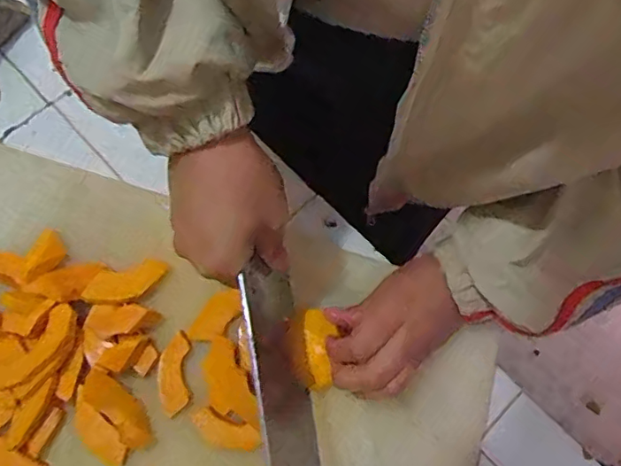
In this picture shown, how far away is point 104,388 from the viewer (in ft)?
1.327

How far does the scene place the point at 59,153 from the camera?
0.495 m

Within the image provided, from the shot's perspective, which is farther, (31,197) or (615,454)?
(615,454)

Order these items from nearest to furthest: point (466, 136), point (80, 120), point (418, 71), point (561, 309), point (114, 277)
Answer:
point (418, 71)
point (466, 136)
point (561, 309)
point (114, 277)
point (80, 120)

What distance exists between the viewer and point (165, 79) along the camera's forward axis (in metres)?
0.259

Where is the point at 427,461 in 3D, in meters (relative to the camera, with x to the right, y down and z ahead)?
(0.089, 0.172, 0.411)

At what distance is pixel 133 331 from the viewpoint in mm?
416

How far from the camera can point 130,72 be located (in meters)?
0.254

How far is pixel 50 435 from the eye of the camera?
0.398 m

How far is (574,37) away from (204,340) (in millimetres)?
328

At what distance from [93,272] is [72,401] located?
9.8 cm

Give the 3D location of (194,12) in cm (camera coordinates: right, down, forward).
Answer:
(-5.6, -10.6, 26.3)

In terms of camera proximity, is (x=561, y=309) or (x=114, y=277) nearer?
(x=561, y=309)

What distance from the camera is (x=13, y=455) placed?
0.387 metres

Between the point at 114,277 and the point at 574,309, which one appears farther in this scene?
the point at 114,277

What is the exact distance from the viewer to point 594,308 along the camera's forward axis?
15.43 inches

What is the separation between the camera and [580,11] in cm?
19.8

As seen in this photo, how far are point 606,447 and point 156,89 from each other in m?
1.197

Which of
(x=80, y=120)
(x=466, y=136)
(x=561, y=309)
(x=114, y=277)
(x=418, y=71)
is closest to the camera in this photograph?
(x=418, y=71)

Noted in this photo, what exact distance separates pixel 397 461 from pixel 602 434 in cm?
91.8

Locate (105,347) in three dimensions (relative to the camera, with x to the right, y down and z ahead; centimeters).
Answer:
(-15.6, 8.7, 41.4)

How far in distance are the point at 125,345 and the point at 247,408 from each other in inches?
4.10

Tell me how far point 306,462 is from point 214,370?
98 millimetres
